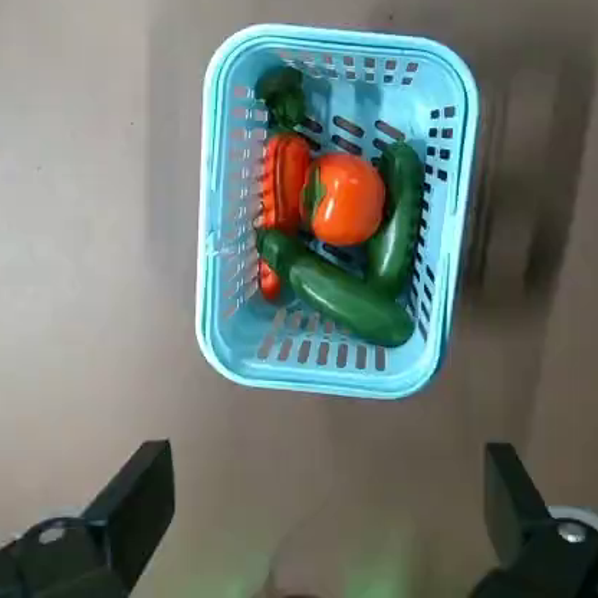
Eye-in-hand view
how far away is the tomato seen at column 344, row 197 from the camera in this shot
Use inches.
Roughly 18.8 in
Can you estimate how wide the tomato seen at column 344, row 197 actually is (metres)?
Roughly 0.077 m
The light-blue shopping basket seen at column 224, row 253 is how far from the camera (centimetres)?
Roughly 45.0 cm
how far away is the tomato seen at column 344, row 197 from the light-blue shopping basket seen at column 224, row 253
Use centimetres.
Roughly 11.1 cm
